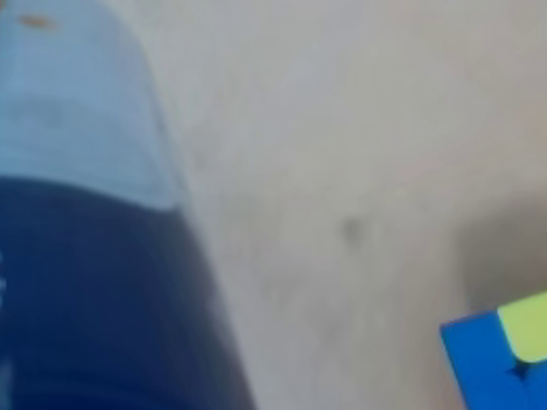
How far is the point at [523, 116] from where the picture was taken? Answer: Around 44.0cm.
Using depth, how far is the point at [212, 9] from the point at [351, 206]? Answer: Around 9.4cm.
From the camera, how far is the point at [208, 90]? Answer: Around 48.1cm.
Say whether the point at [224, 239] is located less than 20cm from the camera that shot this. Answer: No.
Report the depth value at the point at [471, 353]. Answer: Around 39.1cm.
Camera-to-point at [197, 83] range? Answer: Around 48.3cm.
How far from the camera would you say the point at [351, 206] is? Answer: Around 45.8cm.
